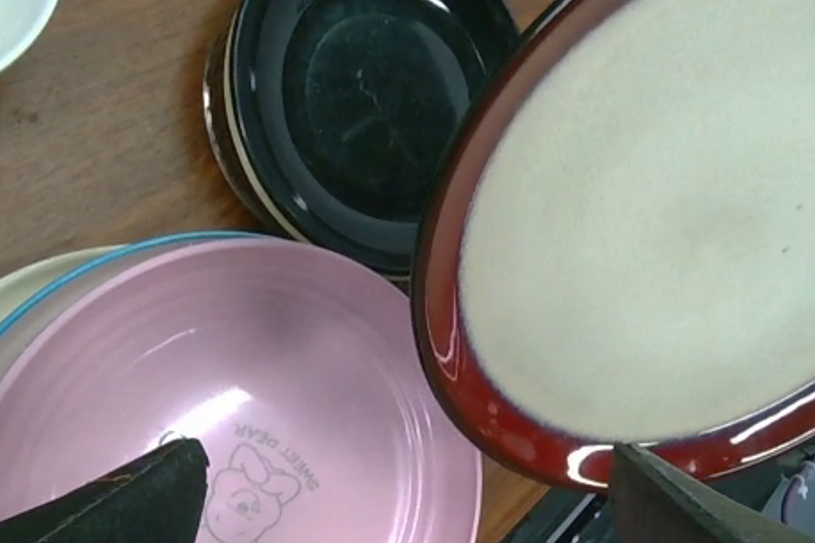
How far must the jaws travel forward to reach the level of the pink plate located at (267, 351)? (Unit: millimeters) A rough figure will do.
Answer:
99
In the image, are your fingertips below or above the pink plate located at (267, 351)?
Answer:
below
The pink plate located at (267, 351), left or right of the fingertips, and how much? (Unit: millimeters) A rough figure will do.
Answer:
left by 61
